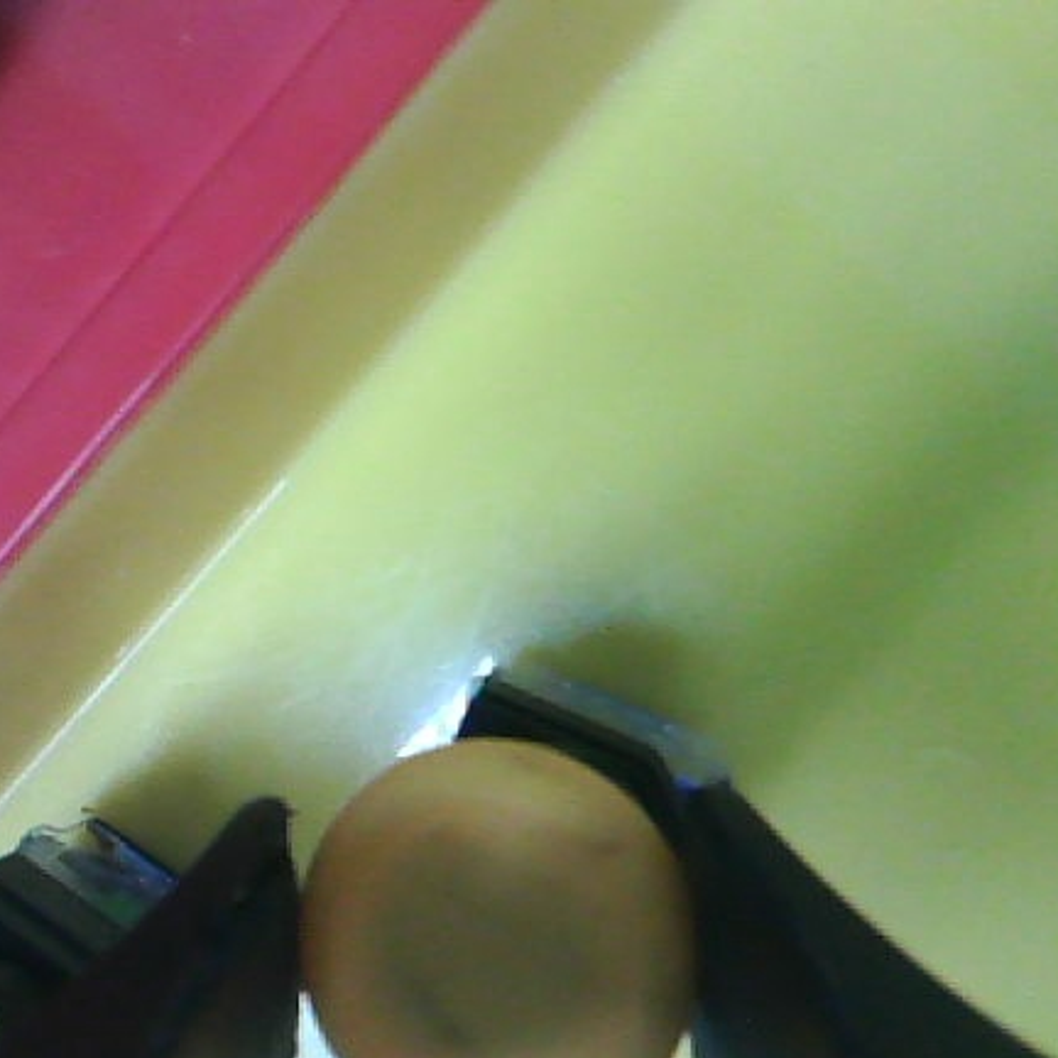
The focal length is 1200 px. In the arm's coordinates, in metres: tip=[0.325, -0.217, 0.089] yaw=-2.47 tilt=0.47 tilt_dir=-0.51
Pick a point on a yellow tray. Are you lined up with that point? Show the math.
Yellow tray: at (782, 368)
Where the gripper would land: (515, 890)
Offset right in the picture ≈ 0.030 m
Offset up in the picture ≈ 0.065 m
Picture right, in the arm's axes = (cos(yaw), sin(yaw)) = (cos(-2.47), sin(-2.47)) = (-0.783, -0.622)
Picture up, in the arm's axes = (-sin(yaw), cos(yaw)) = (0.622, -0.783)
Move = offset right * picture right + offset up * picture up = 0.030 * (-0.783, -0.622) + 0.065 * (0.622, -0.783) = (0.017, -0.070) m
Goal = tip + move = (0.325, -0.217) + (0.017, -0.070) = (0.342, -0.287) m
Length of the move = sqrt(0.017^2 + (-0.070)^2) = 0.072 m
Lined up (within 0.02 m)? 0.072 >= 0.02, so no
